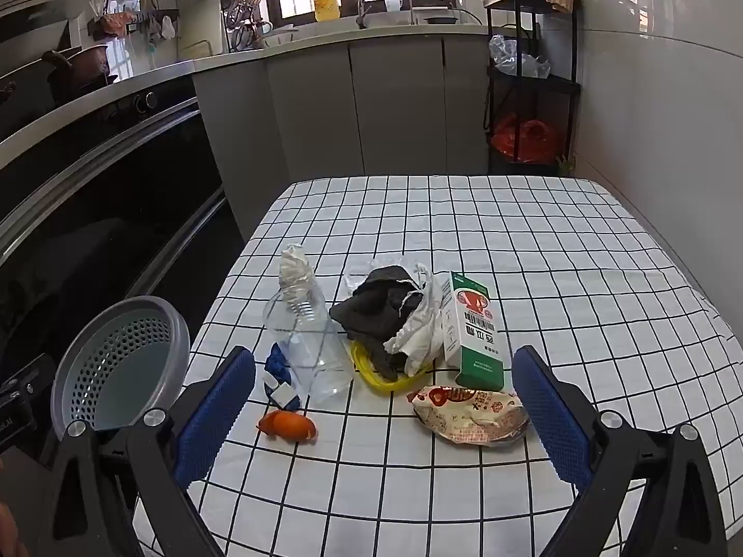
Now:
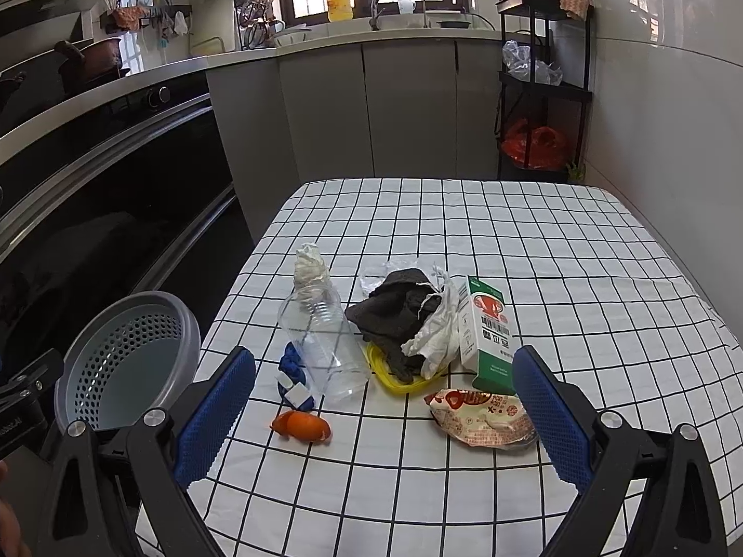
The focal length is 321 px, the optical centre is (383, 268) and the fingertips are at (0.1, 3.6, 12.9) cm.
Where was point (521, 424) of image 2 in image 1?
[506, 420]
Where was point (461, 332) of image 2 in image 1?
[444, 328]
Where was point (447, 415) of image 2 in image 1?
[430, 412]
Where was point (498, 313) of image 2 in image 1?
[482, 308]
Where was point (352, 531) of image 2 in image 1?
[339, 530]
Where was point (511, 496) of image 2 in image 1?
[498, 493]
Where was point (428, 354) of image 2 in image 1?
[410, 351]
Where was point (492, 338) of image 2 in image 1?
[476, 334]
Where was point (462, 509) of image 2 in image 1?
[448, 507]
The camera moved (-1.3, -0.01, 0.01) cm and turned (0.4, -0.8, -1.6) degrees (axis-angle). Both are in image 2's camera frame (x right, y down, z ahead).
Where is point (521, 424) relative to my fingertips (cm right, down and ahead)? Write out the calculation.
Same point in image 1: (506, 420)
Lens distortion: too large to triangulate
Depth ≈ 21.6 cm
Right of the camera ≈ 11.0 cm
Down from the camera ≈ 12.4 cm
From the fingertips = (right, down, depth) - fingertips = (11.0, 12.4, 21.6) - (0.1, 3.6, 12.9) = (10.9, 8.8, 8.7) cm
Would the fingertips close on that exact spot? no
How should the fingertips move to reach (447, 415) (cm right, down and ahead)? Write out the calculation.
Same point in image 1: (430, 412)
Lens distortion: too large to triangulate
Depth ≈ 23.0 cm
Right of the camera ≈ 5.0 cm
Down from the camera ≈ 11.6 cm
From the fingertips = (right, down, depth) - fingertips = (5.0, 11.6, 23.0) - (0.1, 3.6, 12.9) = (4.9, 8.0, 10.1) cm
Would the fingertips close on that exact spot? no
